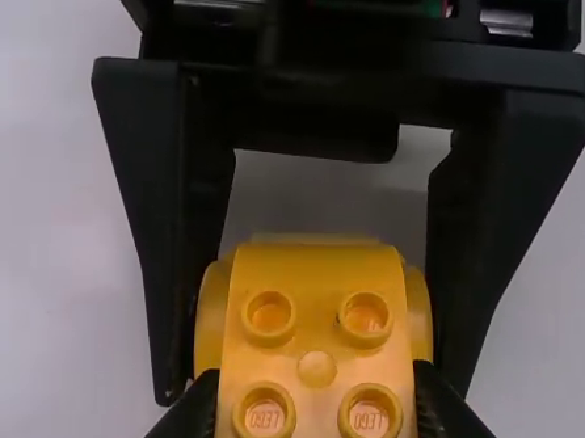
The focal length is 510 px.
**Question:** Using depth, how far is pixel (458, 281) from pixel (579, 188) (cm)?
**Answer:** Estimated: 9.9 centimeters.

**Question:** Check whether pixel (458, 281) lies at a greater depth than pixel (378, 173).
**Answer:** No.

**Question:** How far off is pixel (398, 331) from whoever took this picture (cm)?
**Answer:** 9.0 centimeters or so.

**Question:** Which is nearer in depth, pixel (311, 386) or pixel (579, 188)?
**Answer:** Pixel (311, 386) is closest.

**Question:** what depth is pixel (426, 32) at
Give it in cm.
**Answer:** Close to 9.7 centimeters.

**Question:** If I'm looking through this camera, how far away is pixel (513, 413) (cm)?
**Answer:** Close to 13.3 centimeters.

